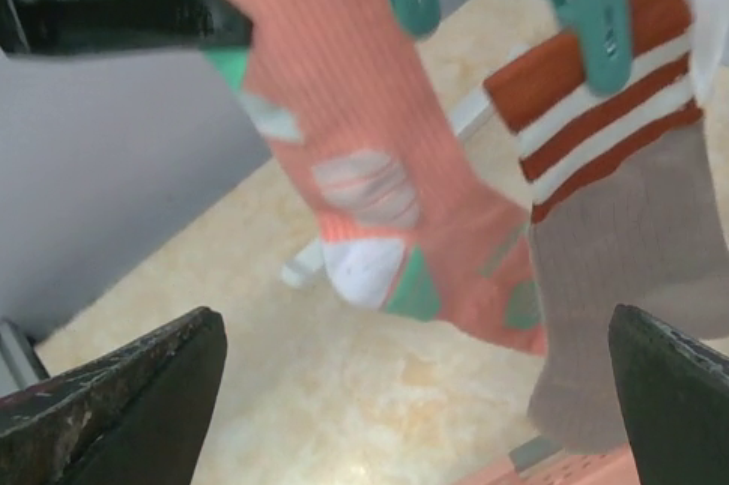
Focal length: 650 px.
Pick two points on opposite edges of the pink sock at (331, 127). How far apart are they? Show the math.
Real span ~ 7.7 cm
Endpoints: (277, 157), (426, 75)
Span in the image = sqrt((426 - 277)**2 + (157 - 75)**2) = 170 px
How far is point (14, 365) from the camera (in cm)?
64.4
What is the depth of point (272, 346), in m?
0.599
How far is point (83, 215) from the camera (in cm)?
69.1
